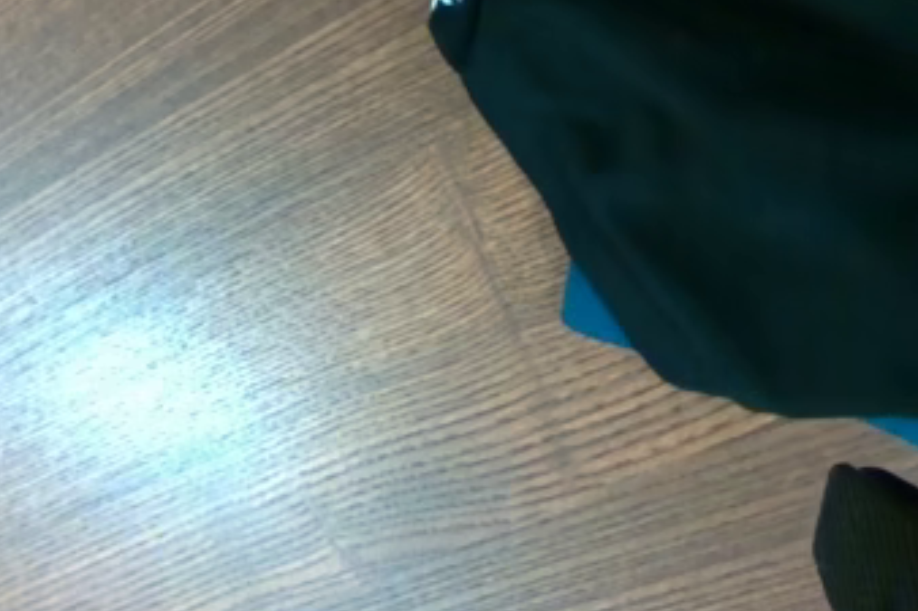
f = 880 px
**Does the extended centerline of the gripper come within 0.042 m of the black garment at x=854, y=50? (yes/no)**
no

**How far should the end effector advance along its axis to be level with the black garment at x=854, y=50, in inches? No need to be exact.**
~4 in

